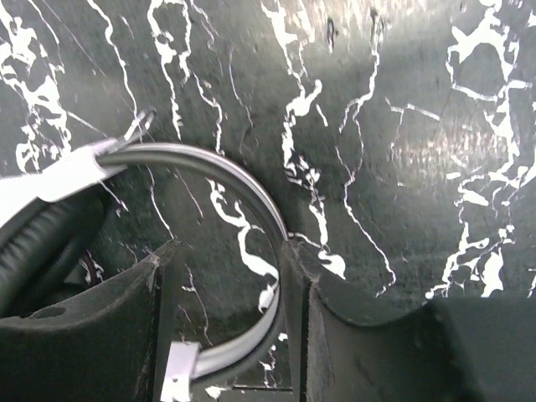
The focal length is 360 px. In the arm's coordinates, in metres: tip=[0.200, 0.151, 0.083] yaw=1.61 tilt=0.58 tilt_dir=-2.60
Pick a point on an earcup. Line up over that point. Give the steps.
Earcup: pixel (20, 267)
Where the gripper would land: (268, 195)
Gap right in the image ≈ -0.118 m
Gap up in the image ≈ -0.030 m
Image right, in the arm's axes = (cos(yaw), sin(yaw)) = (cos(1.61), sin(1.61)) = (-0.039, 0.999)
Image up, in the arm's axes = (-sin(yaw), cos(yaw)) = (-0.999, -0.039)
Move = gap right × image right + gap up × image up = -0.118 × (-0.039, 0.999) + (-0.030) × (-0.999, -0.039) = (0.035, -0.117) m
Goal = tip + move = (0.200, 0.151) + (0.035, -0.117) = (0.235, 0.034) m
Distance to move = √(0.035² + (-0.117)²) = 0.122 m
Lined up before the move (within 0.02 m)? 0.122 ≥ 0.02, so no
